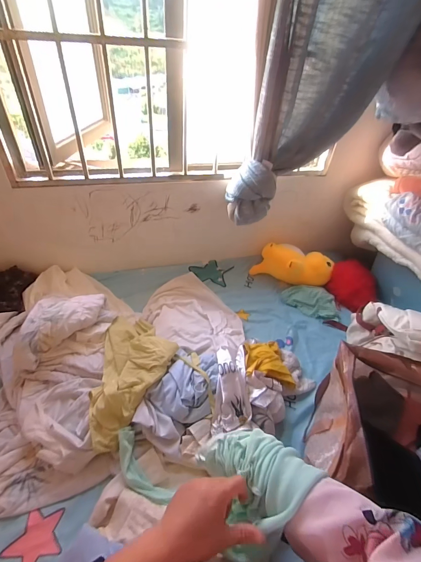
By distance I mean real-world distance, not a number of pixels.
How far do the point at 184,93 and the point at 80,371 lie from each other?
1002mm

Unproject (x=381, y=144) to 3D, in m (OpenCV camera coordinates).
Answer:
(0.711, -0.568, 1.251)

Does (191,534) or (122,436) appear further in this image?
(122,436)

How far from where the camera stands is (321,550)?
330mm

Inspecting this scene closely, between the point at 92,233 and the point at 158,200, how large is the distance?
316 mm

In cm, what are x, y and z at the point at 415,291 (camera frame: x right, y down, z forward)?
(82.1, 4.2, 120.7)

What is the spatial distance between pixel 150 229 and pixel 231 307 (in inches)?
19.16

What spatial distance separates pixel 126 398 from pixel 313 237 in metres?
1.180

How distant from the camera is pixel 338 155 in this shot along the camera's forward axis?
1278mm

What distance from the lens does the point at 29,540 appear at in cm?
73.6

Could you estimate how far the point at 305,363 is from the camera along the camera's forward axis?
3.708 feet

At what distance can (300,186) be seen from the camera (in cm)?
136.2

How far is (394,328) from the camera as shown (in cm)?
93.5

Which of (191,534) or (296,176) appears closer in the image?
(191,534)

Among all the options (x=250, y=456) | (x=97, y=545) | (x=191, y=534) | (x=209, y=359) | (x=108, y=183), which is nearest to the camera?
(x=191, y=534)

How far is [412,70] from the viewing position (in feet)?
2.999

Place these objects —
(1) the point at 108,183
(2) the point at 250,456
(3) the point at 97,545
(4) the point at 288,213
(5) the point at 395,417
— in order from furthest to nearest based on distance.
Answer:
(4) the point at 288,213 → (1) the point at 108,183 → (5) the point at 395,417 → (3) the point at 97,545 → (2) the point at 250,456

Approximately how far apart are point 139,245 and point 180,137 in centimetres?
47.8

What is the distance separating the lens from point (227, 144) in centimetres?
116.1

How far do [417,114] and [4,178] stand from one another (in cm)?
140.0

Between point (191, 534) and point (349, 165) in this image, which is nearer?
point (191, 534)

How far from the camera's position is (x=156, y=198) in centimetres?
121.8

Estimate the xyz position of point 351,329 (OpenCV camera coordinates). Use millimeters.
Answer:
(542, 186, 1158)
